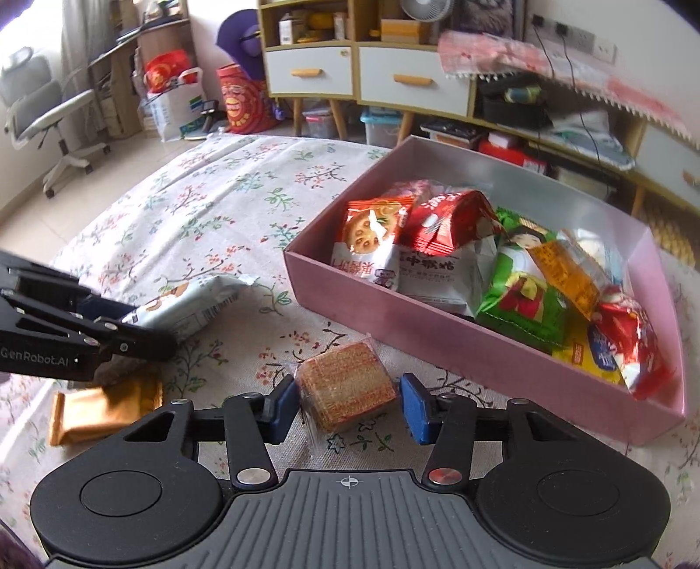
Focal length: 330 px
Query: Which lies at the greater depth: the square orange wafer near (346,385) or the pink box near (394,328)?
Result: pink box
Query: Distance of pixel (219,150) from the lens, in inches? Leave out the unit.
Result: 15.4
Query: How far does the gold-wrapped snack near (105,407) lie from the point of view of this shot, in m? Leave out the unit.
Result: 0.148
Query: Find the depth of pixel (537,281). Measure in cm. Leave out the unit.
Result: 15.4
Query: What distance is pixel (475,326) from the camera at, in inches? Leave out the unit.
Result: 5.5
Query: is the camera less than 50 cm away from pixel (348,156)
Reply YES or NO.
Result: YES
